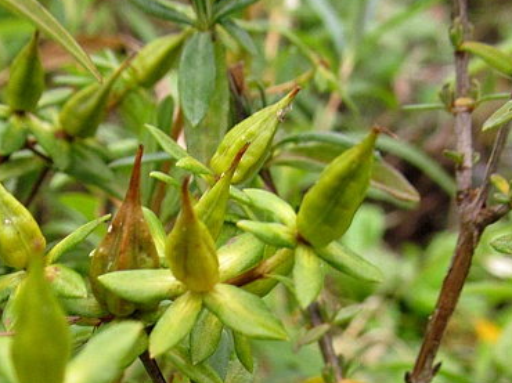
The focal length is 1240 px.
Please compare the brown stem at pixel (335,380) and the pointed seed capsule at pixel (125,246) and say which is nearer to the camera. pointed seed capsule
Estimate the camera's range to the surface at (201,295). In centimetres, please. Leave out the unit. 9.4
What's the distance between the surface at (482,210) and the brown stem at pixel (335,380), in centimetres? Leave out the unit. 2.6
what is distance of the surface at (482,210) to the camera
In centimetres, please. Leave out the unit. 11.9
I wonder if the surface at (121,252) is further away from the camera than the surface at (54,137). No
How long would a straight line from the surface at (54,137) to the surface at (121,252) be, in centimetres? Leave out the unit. 3.7
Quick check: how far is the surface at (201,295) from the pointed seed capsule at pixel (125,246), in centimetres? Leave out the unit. 0.7
